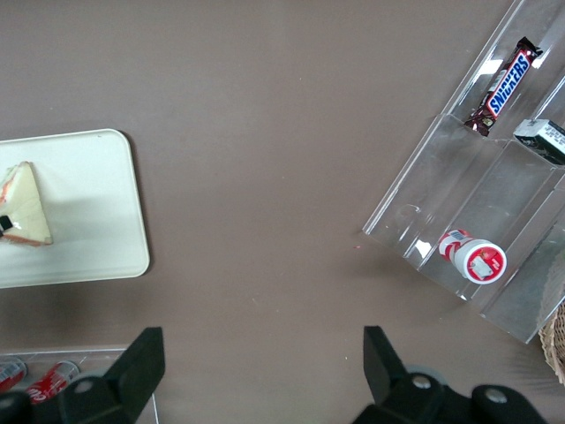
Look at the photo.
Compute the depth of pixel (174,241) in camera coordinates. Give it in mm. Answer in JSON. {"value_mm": 617}
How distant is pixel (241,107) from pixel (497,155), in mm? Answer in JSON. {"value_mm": 411}
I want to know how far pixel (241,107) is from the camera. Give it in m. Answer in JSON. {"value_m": 0.570}
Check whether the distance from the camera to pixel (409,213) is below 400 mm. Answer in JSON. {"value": false}
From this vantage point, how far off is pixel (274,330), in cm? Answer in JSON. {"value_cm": 63.4}
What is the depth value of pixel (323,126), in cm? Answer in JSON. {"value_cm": 56.7}
